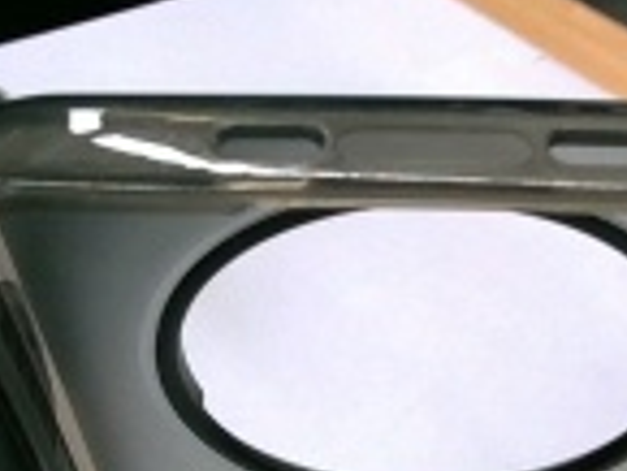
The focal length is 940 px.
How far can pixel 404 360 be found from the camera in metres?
0.387

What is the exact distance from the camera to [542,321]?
0.403 m

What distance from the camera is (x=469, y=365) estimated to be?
38.5cm

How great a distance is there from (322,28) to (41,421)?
0.551 meters

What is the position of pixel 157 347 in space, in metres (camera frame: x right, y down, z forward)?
(-0.012, 0.009, 0.075)

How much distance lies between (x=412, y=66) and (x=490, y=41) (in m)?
0.060

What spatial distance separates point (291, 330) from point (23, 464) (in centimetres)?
31.5

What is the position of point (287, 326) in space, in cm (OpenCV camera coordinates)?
(-1.1, 3.9, 40.4)

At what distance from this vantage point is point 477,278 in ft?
1.394

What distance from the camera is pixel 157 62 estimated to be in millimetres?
582

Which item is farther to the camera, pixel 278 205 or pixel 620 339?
pixel 620 339

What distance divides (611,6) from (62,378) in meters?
1.965

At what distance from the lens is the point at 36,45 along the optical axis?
60.1cm

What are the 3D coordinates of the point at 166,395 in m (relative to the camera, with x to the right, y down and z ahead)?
(-0.012, 0.014, 0.079)

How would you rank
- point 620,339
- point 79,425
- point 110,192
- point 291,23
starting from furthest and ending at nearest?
point 291,23, point 620,339, point 79,425, point 110,192

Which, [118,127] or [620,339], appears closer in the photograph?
[118,127]

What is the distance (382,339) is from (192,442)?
0.318 meters

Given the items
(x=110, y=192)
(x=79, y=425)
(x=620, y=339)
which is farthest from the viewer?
(x=620, y=339)

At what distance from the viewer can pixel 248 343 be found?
1.303 feet

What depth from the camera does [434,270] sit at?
43.1 centimetres

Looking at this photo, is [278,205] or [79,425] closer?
[278,205]

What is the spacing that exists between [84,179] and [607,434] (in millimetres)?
330

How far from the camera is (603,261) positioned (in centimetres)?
43.1
